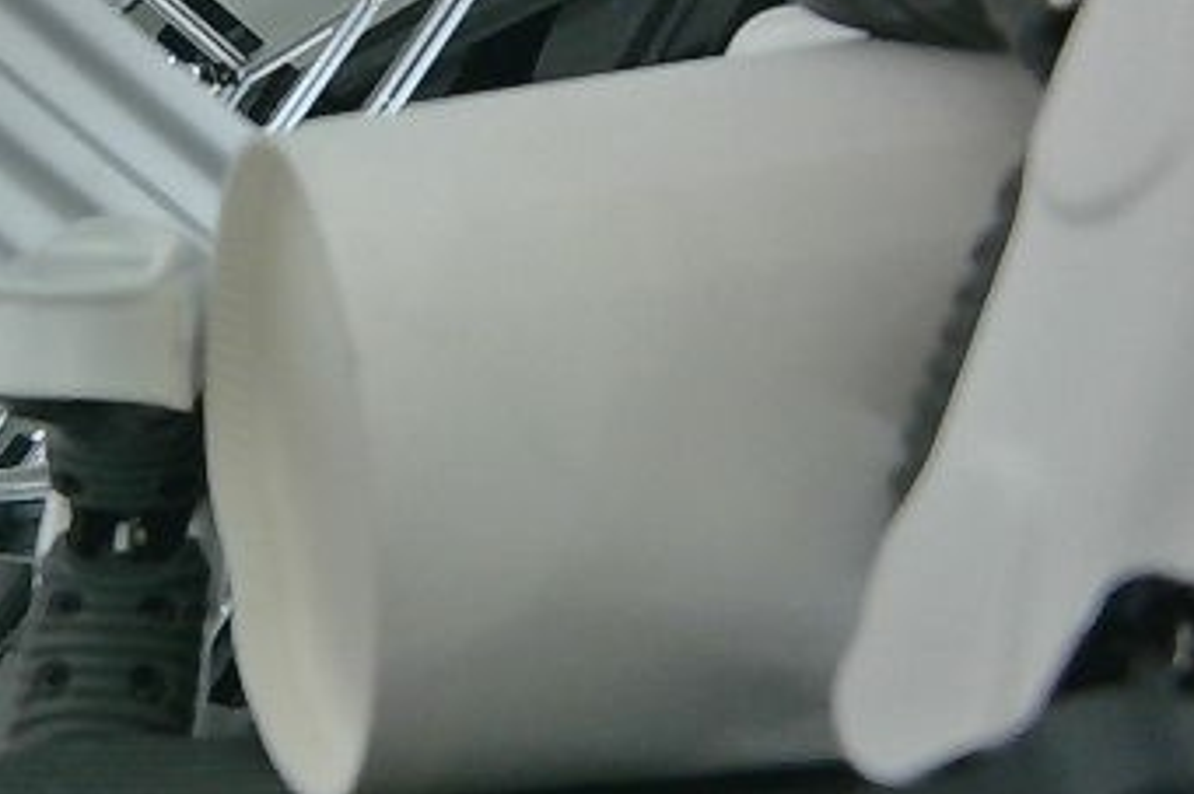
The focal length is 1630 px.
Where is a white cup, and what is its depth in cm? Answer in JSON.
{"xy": [572, 351], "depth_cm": 10.5}
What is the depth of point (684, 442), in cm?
10.5
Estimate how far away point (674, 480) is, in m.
0.105
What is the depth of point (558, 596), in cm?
10.4
